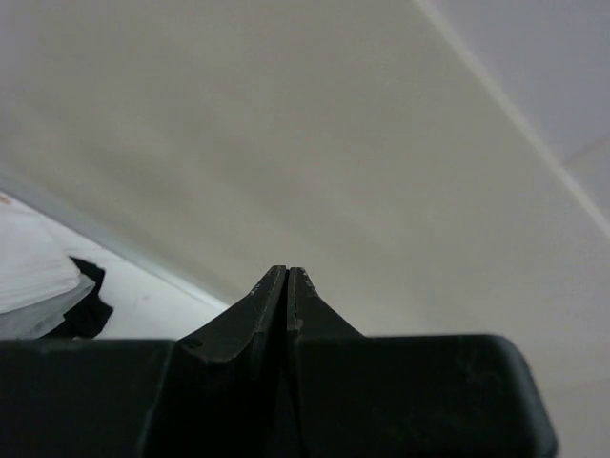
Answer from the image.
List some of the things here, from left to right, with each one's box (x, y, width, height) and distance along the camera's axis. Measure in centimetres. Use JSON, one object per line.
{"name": "white folded cloth", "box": [0, 204, 80, 109], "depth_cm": 43.1}
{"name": "white folded cloth", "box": [0, 274, 95, 65], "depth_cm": 42.2}
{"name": "black cloth", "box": [44, 258, 69, 81], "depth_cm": 50.2}

